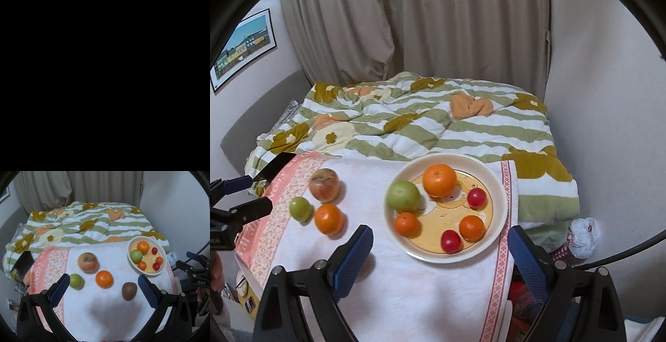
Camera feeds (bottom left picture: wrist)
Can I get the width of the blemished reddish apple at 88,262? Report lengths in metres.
I'd put it at 0.070 metres.
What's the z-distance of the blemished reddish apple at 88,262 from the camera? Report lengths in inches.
It's 10.2 inches away.
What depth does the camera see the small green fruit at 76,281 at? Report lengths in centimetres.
23.6 centimetres.
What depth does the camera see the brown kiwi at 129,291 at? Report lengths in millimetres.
About 223 millimetres.
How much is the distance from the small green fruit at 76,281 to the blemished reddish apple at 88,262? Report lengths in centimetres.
Looks like 7.4 centimetres.
